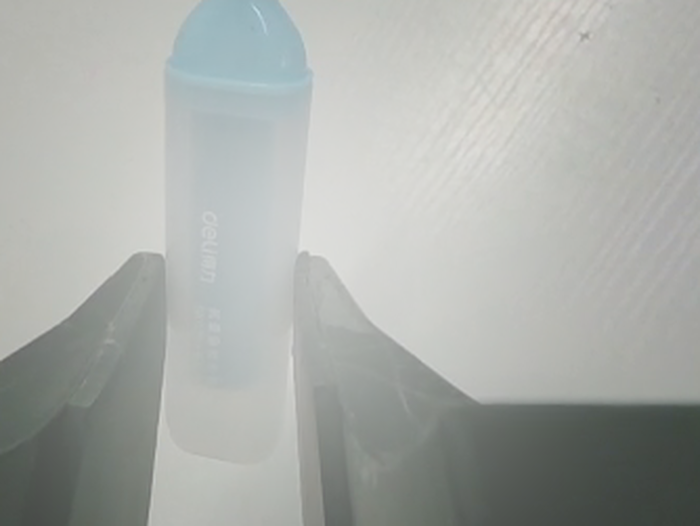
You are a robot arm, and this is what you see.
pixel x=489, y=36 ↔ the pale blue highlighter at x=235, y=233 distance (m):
0.215
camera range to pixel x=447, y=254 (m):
0.321
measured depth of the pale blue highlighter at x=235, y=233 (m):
0.138
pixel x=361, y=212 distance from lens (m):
0.326
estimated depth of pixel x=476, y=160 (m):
0.321
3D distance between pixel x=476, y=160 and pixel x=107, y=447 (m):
0.251
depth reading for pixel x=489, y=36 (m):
0.322
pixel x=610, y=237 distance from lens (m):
0.314
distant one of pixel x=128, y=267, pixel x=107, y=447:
pixel x=128, y=267
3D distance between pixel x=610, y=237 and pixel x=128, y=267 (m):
0.223
